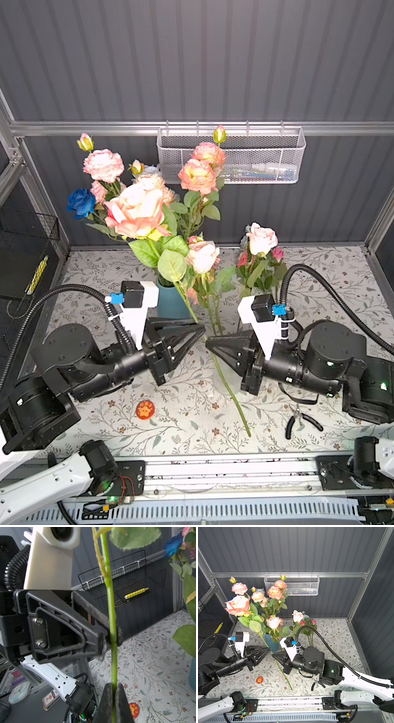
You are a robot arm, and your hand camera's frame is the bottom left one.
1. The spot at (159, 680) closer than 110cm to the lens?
Yes
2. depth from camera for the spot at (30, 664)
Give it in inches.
From the viewpoint of this photo, the spot at (30, 664) is 16.9in away.
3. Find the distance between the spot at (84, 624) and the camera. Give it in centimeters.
From the lens, the spot at (84, 624) is about 8.5cm away.
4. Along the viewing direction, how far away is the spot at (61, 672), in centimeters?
The spot at (61, 672) appears at a camera distance of 43.7cm.
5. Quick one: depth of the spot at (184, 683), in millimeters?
Relative to the camera, the spot at (184, 683) sits at a depth of 418mm.
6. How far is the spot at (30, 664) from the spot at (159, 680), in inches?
The spot at (30, 664) and the spot at (159, 680) sit about 19.1in from each other.
